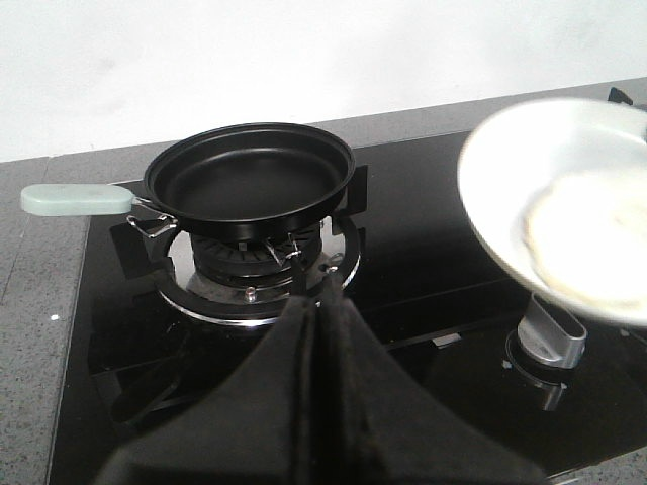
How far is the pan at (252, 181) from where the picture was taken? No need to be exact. Around 17 inches
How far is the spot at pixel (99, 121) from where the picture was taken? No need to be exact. Around 24 inches
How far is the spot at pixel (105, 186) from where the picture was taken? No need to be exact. Around 13 inches
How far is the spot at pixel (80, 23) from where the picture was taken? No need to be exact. Around 21 inches
